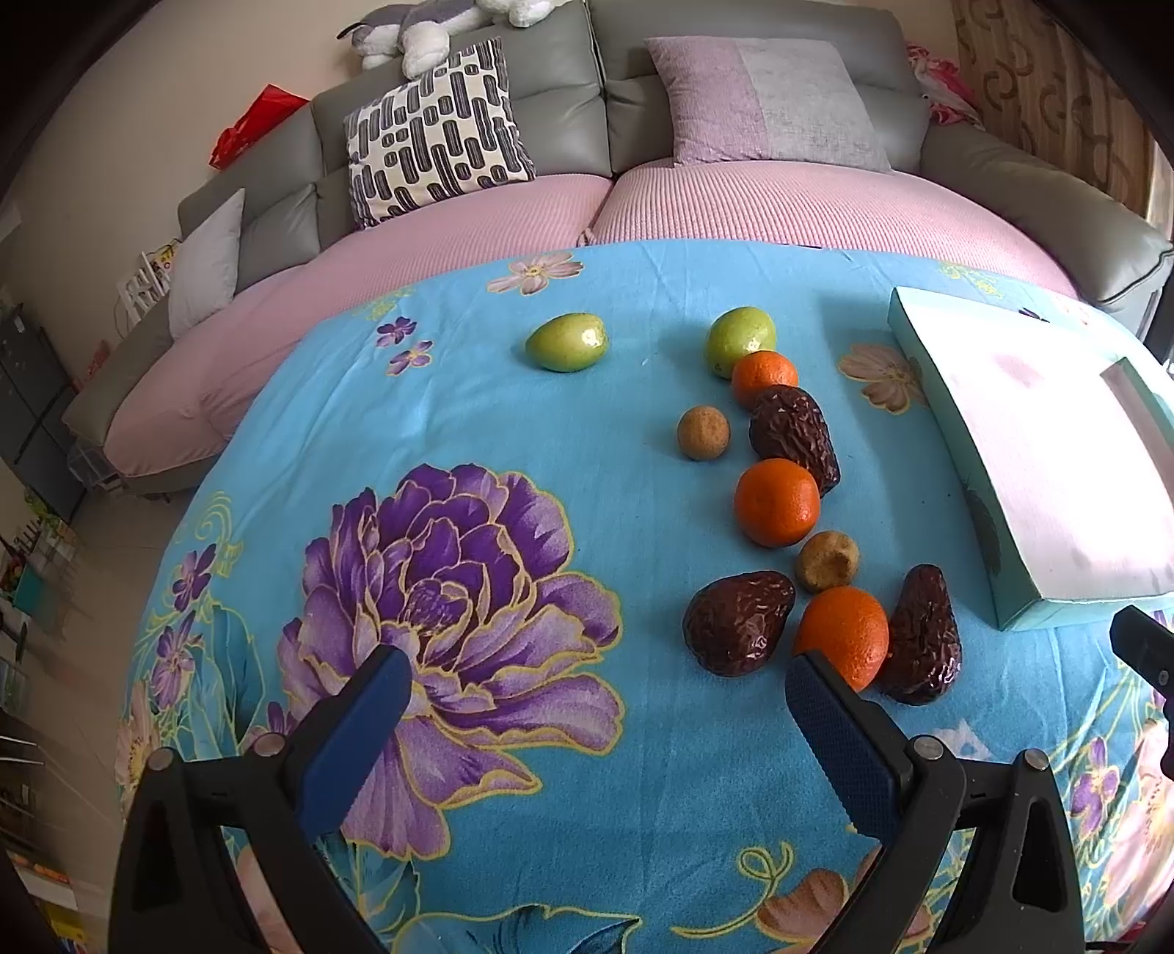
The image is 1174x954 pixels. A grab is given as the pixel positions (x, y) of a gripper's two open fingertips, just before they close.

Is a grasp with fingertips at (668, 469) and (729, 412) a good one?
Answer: Yes

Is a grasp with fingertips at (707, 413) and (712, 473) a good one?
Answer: Yes

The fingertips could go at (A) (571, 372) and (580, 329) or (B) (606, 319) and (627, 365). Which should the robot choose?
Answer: A

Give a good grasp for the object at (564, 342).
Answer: [[505, 360], [630, 341]]

